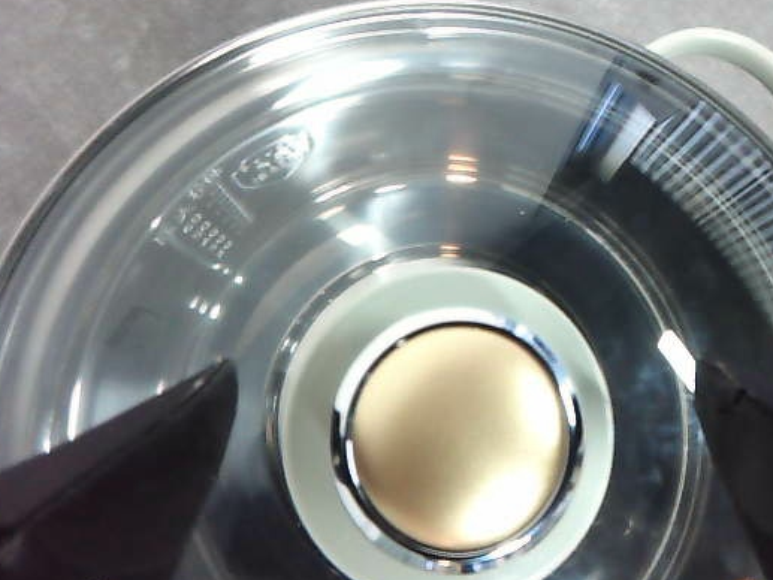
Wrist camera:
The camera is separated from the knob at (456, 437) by 12.9 cm.
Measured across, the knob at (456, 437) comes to 4.2 cm.
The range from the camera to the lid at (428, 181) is 21.9 cm.
